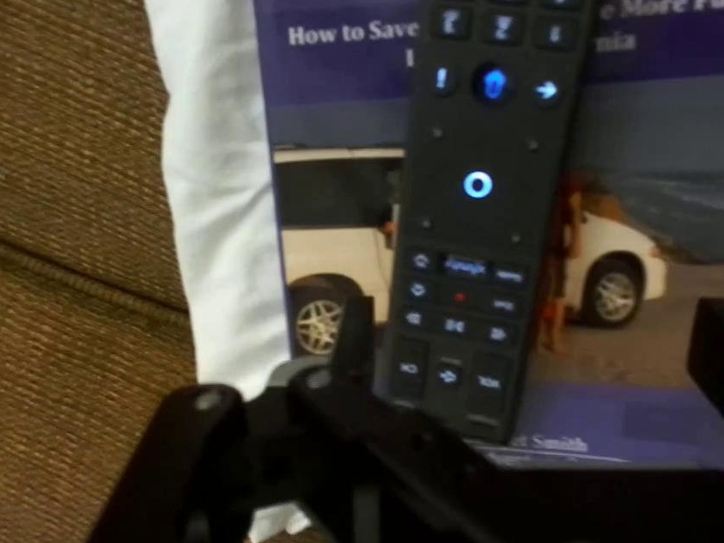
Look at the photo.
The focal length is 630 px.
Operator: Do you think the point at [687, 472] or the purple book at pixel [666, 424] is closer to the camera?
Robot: Closer: the point at [687, 472]
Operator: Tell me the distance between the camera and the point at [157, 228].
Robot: Depth: 26.1 cm.
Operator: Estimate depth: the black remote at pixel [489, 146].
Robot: I'd estimate 17.3 cm.
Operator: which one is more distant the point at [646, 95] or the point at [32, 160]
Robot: The point at [32, 160], I'd say.
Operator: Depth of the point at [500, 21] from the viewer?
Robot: 16.5 cm.
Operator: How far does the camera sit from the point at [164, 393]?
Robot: 27.3 cm or so.
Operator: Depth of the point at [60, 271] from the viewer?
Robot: Roughly 28.1 cm from the viewpoint.
